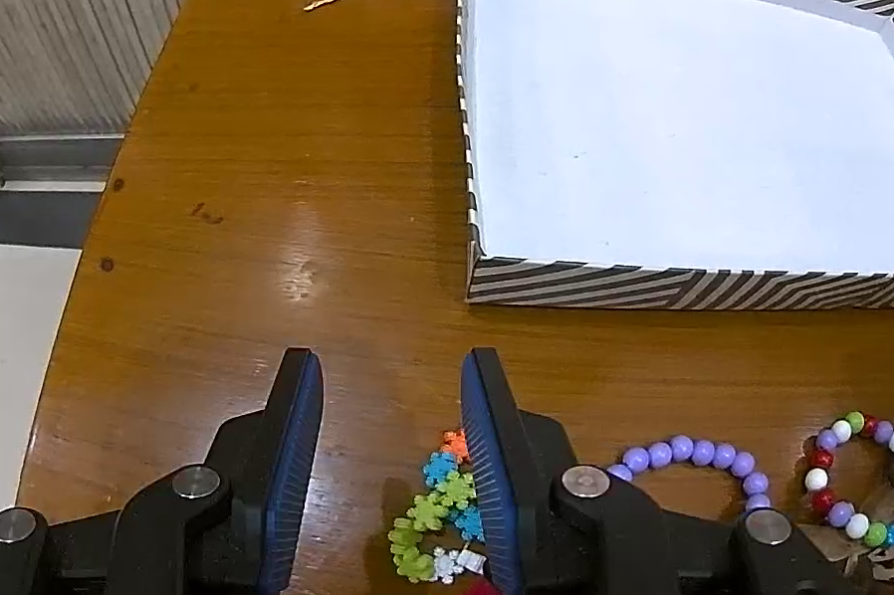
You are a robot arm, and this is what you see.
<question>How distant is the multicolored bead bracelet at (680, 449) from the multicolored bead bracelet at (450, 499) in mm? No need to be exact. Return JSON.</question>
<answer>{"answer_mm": 83}</answer>
